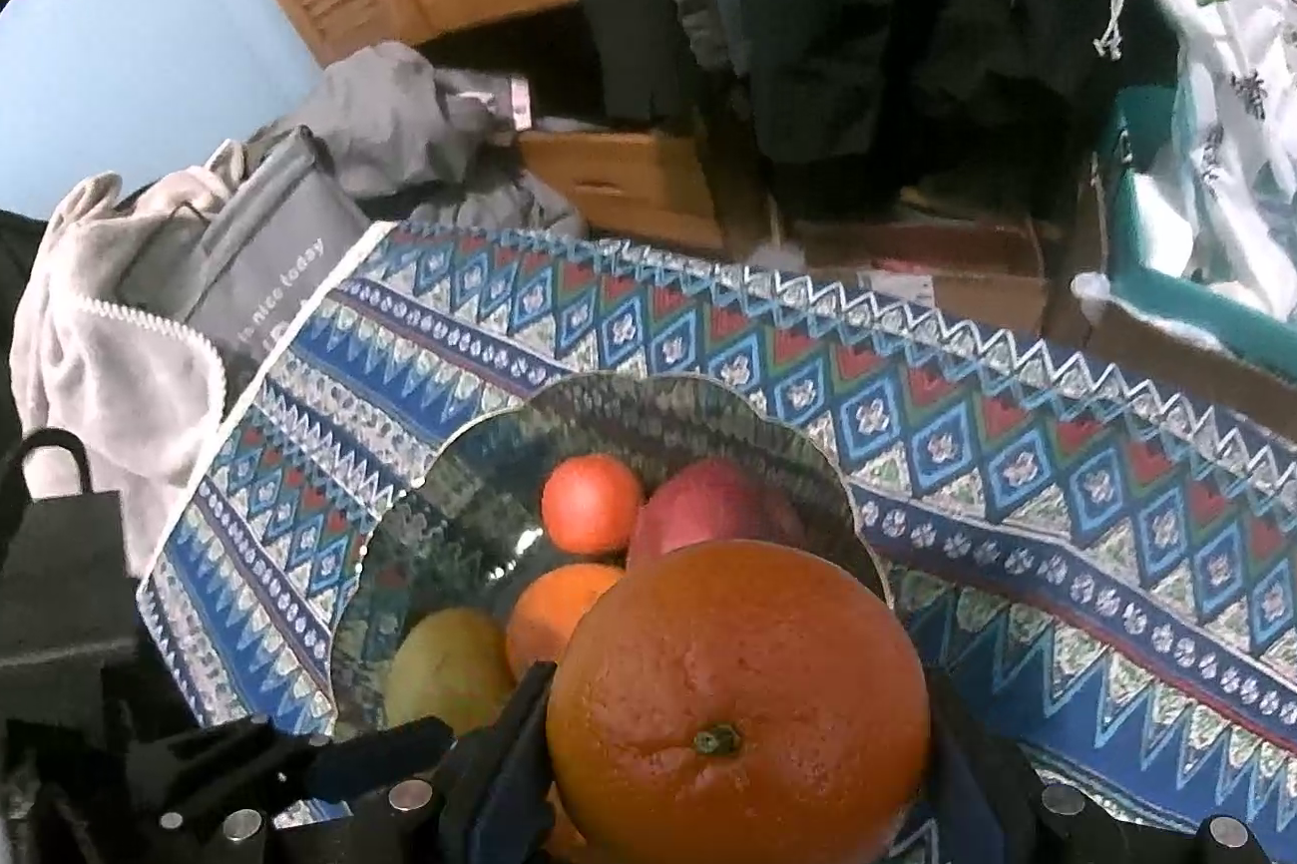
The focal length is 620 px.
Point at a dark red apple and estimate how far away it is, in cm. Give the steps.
Location: (713, 499)
Opposite edges: (639, 516), (786, 497)
Apparent span = sqrt((786 - 639)^2 + (516 - 497)^2) = 148 px
True span ≈ 5.0 cm
Depth = focal length * true span / apparent span = 620 * 5.0 / 148 = 20.9 cm
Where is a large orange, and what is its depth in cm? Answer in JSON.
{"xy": [736, 723], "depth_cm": 8.4}
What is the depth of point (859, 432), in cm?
26.7
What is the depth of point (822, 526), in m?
0.21
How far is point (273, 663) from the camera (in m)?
0.29
